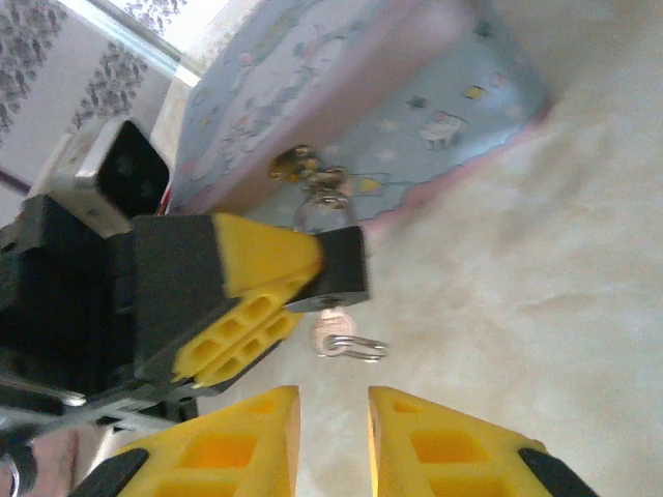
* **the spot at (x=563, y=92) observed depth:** 16 cm
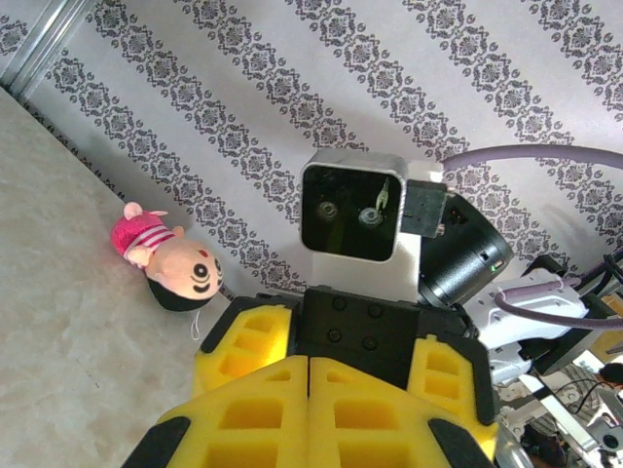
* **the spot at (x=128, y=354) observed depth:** 45 cm
